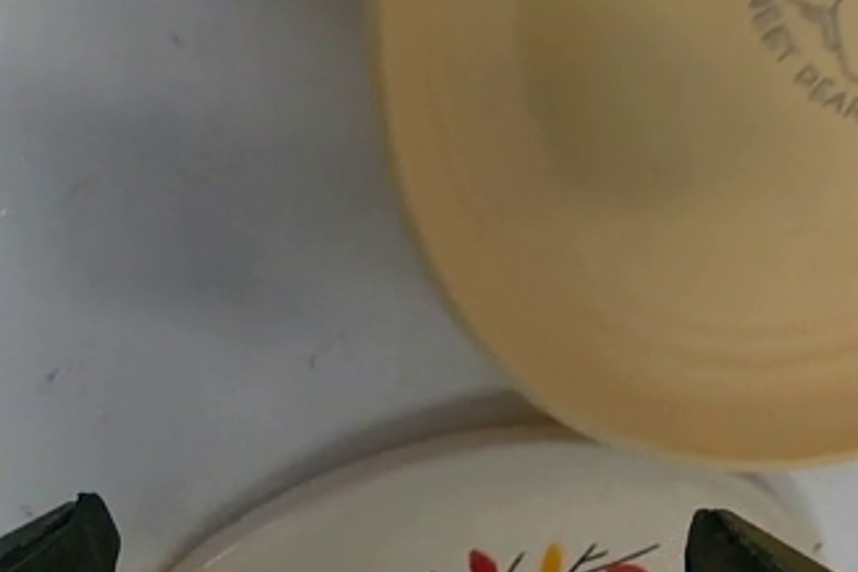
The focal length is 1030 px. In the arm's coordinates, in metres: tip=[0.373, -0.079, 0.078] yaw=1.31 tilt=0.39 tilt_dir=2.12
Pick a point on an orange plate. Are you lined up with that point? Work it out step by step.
Orange plate: pixel (817, 95)
Where the gripper would land: (318, 306)
Gap right in the image ≈ 0.100 m
Gap up in the image ≈ 0.035 m
Image right, in the arm's axes = (cos(yaw), sin(yaw)) = (cos(1.31), sin(1.31)) = (0.258, 0.966)
Image up, in the arm's axes = (-sin(yaw), cos(yaw)) = (-0.966, 0.258)
Move = gap right × image right + gap up × image up = 0.100 × (0.258, 0.966) + 0.035 × (-0.966, 0.258) = (-0.008, 0.106) m
Goal = tip + move = (0.373, -0.079) + (-0.008, 0.106) = (0.365, 0.027) m
Length of the move = √((-0.008)² + 0.106²) = 0.106 m
Lined up (within 0.02 m)? 0.106 ≥ 0.02, so no
